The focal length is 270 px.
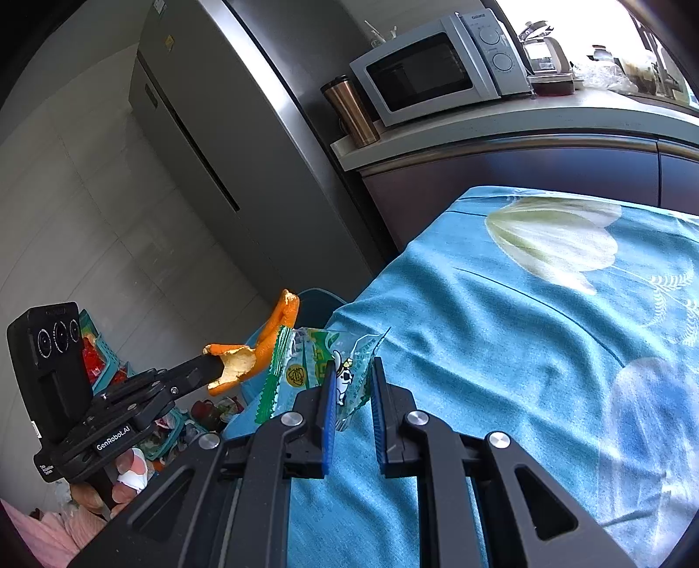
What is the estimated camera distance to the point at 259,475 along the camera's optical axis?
0.180 feet

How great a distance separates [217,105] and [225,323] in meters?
1.166

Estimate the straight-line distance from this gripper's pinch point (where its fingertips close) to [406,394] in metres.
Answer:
0.039

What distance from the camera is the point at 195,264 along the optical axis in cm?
127.4

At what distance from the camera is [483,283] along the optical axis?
20.5cm

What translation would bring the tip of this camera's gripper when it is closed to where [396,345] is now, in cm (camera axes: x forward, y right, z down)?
(8.3, 3.5, -0.2)

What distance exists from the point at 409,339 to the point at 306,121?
0.643m

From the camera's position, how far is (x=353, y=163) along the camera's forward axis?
630 mm

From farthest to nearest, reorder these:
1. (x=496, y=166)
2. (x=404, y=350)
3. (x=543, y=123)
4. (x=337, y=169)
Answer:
(x=337, y=169)
(x=496, y=166)
(x=543, y=123)
(x=404, y=350)

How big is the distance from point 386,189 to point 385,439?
2.186 feet

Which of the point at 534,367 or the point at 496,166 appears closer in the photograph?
the point at 534,367

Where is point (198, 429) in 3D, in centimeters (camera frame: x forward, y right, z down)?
(112.0, -79.6, 65.6)

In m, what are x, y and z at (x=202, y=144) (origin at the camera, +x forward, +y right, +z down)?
(0.744, -0.545, -0.580)

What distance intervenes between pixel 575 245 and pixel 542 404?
0.521 ft

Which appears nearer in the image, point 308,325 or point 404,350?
point 404,350

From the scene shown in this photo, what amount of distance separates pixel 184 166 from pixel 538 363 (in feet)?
4.394

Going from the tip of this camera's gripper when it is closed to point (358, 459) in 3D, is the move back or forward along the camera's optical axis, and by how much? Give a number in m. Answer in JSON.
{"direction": "forward", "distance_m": 0.026}

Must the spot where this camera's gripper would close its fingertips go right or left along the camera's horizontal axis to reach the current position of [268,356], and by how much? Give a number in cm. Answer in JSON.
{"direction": "left", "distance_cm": 5.5}

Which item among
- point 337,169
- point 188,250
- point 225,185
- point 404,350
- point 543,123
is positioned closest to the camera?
point 404,350

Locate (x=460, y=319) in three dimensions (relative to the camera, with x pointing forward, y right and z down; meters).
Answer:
(0.196, 0.084, 0.012)

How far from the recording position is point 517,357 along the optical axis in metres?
0.152

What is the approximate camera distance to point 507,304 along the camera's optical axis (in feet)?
0.590

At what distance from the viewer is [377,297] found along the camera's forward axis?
0.854 feet

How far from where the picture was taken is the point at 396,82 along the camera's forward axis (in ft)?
1.821

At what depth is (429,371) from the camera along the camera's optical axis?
18.0 cm

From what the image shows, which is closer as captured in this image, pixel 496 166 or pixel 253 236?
pixel 496 166

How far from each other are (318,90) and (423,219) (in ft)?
1.570
